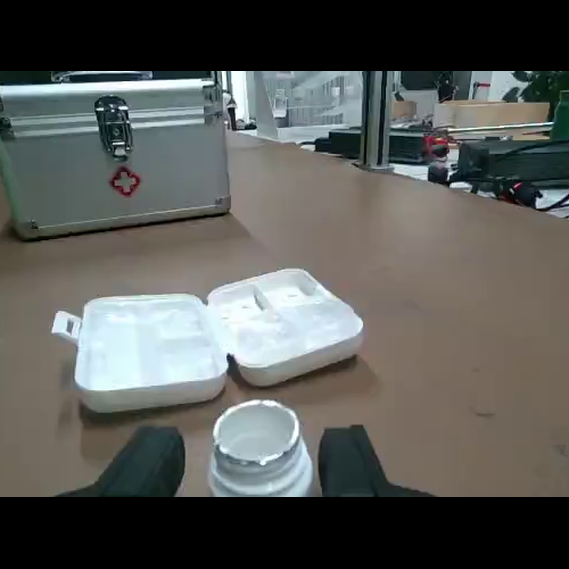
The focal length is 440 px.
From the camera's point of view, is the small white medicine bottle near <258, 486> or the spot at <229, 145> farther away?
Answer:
The spot at <229, 145>
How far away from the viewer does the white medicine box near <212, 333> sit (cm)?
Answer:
26.2 cm
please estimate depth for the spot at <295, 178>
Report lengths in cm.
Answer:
78.3 cm
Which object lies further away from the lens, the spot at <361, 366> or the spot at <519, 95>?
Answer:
The spot at <519, 95>
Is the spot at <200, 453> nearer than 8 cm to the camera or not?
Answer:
No
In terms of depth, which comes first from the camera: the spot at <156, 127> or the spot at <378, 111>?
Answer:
The spot at <156, 127>
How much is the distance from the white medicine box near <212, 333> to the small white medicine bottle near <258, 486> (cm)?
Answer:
14.8 cm
